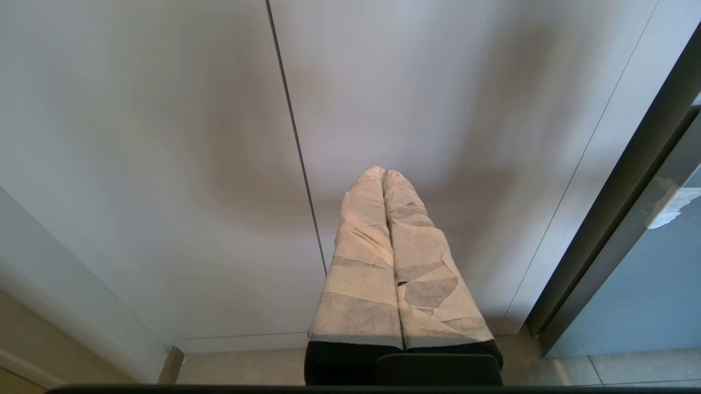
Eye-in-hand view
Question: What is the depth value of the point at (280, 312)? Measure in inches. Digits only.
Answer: 34.8

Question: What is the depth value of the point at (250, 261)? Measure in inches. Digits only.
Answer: 28.4

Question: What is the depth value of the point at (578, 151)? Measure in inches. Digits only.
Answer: 22.4

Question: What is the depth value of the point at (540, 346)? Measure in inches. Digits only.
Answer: 39.6

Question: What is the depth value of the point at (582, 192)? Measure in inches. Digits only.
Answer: 25.1

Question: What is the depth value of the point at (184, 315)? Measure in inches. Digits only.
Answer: 33.7

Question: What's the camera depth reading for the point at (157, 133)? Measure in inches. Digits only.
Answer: 19.4

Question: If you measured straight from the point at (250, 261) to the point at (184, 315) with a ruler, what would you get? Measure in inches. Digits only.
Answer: 11.2

